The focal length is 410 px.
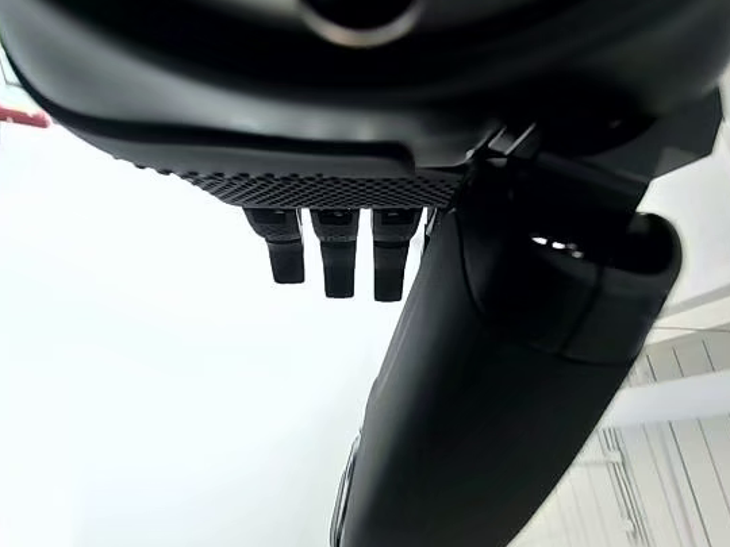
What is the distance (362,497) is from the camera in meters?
0.095

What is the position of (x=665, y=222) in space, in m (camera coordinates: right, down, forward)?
(0.045, -0.008, 0.061)

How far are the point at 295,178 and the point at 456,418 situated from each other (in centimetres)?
5.3

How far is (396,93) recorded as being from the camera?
5.5 cm

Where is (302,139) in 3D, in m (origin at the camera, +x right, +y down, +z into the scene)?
(-0.009, -0.020, 0.062)

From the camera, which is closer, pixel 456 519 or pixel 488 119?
pixel 488 119

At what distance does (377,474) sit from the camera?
0.276ft

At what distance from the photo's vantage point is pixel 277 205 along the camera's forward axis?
0.100m

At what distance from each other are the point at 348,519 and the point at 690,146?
0.352 ft

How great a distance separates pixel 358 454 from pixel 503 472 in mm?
33

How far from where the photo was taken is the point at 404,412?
3.08 inches

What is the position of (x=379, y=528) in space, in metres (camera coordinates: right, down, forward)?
(0.003, 0.061, 0.096)

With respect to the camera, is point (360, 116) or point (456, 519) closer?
point (360, 116)

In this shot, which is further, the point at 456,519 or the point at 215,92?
the point at 456,519

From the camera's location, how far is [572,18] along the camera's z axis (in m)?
0.049

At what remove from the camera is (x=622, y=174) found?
56 mm

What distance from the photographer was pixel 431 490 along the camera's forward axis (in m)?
0.080

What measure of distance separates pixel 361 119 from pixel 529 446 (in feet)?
0.203

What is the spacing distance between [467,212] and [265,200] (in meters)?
0.048

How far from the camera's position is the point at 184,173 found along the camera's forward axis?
77 millimetres
